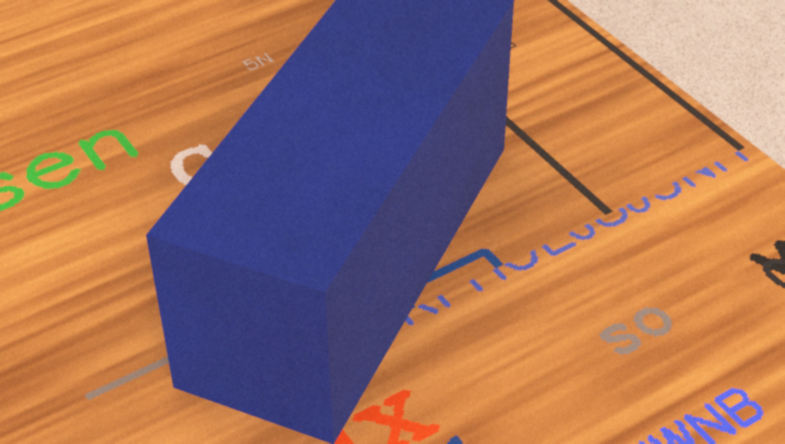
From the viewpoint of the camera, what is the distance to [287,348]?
12.45 inches

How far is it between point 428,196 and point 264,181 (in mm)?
48

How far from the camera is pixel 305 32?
45.5cm

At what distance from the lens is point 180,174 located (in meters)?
0.405

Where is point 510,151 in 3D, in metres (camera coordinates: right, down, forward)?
(0.035, -0.021, 0.412)

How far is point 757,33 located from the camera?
1.878 m

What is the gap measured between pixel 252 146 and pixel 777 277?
147mm

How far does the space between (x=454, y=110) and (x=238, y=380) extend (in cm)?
8.6

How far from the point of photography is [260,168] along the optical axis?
32.6 centimetres

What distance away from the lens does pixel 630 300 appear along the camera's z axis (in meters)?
0.368

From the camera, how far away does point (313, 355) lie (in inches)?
12.36

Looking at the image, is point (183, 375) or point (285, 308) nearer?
point (285, 308)

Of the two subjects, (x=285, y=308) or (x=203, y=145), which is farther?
(x=203, y=145)

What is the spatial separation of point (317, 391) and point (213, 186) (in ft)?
0.175

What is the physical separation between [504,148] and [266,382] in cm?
12.1

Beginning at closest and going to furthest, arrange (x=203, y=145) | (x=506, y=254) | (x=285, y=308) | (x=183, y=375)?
(x=285, y=308)
(x=183, y=375)
(x=506, y=254)
(x=203, y=145)

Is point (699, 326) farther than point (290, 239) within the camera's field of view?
Yes

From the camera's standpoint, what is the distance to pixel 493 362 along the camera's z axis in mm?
353

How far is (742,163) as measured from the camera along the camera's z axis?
407 mm

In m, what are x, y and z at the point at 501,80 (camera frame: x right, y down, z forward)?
(0.030, -0.039, 0.386)

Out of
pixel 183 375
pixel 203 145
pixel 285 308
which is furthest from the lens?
pixel 203 145

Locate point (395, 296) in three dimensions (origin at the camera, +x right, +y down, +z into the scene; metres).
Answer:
(0.001, 0.019, 0.348)

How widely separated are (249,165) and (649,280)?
11.6cm
